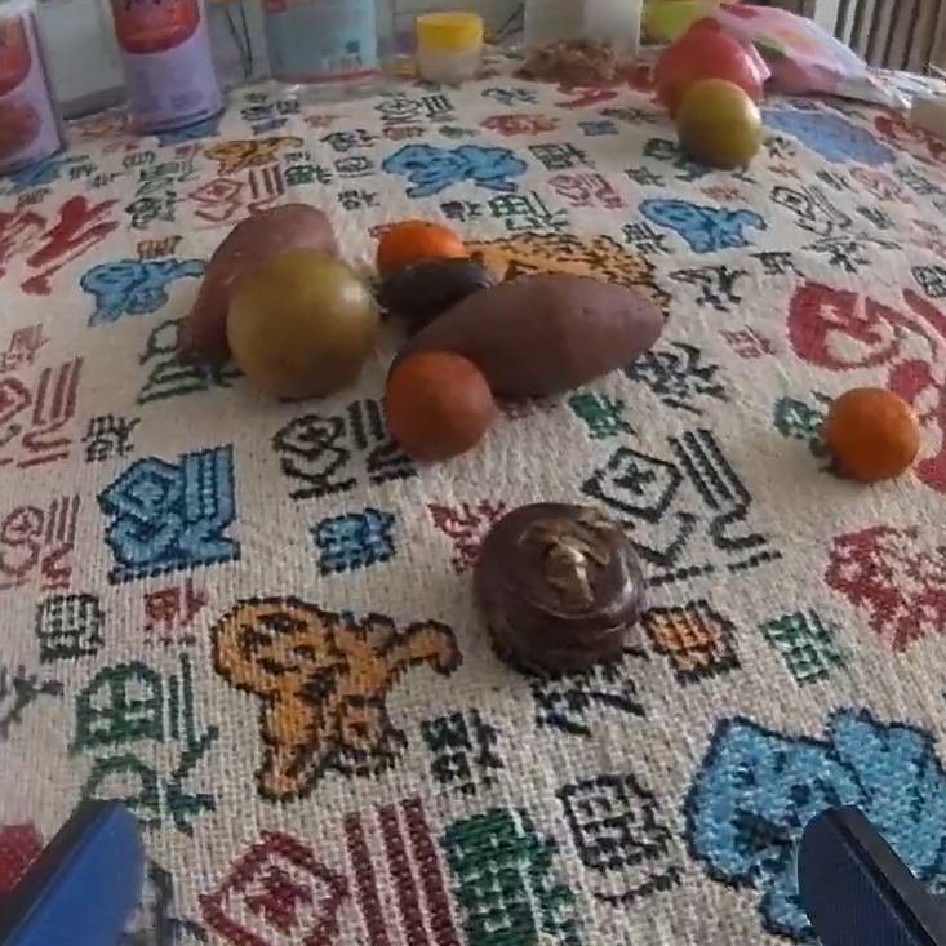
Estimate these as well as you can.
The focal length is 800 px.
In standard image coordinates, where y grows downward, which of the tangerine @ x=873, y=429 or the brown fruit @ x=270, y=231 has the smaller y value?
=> The brown fruit
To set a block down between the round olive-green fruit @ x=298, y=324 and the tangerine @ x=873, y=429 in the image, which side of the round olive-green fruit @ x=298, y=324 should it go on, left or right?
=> Right
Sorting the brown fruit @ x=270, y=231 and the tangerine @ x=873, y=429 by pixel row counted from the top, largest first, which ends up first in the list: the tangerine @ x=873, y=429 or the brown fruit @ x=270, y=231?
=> The tangerine
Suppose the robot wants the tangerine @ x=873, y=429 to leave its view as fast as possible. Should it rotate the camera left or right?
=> Left
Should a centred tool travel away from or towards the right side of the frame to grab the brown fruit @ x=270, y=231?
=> Away from
